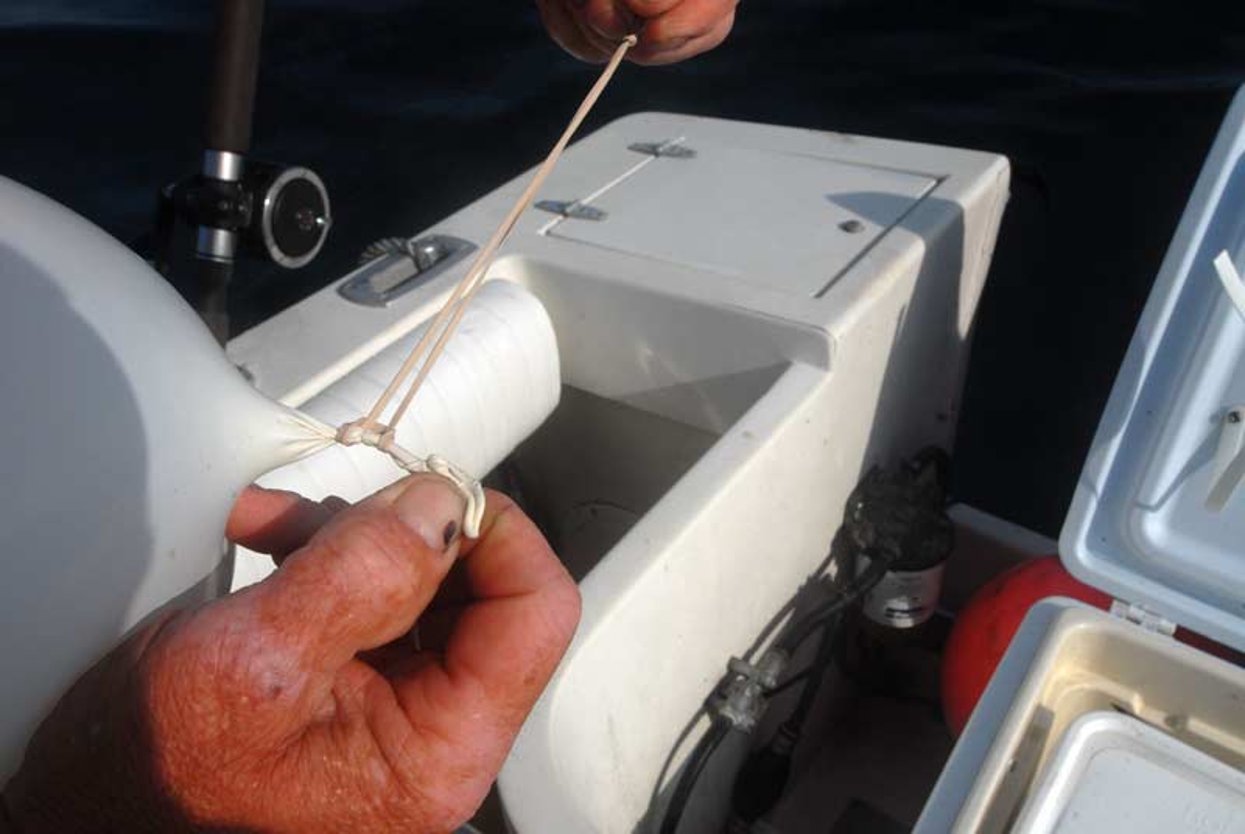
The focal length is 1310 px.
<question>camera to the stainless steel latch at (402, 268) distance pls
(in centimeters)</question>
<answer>Estimated at 128.4 cm.</answer>
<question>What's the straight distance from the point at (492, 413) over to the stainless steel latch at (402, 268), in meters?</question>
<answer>Estimated: 0.179 m.</answer>
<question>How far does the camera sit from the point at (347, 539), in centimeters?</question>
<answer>70.1 cm from the camera.</answer>
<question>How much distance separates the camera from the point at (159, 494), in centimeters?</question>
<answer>Looks like 72.4 cm.</answer>
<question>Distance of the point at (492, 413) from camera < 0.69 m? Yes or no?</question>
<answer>No.</answer>
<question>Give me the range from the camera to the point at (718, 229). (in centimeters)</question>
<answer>Depth: 132.4 cm.</answer>
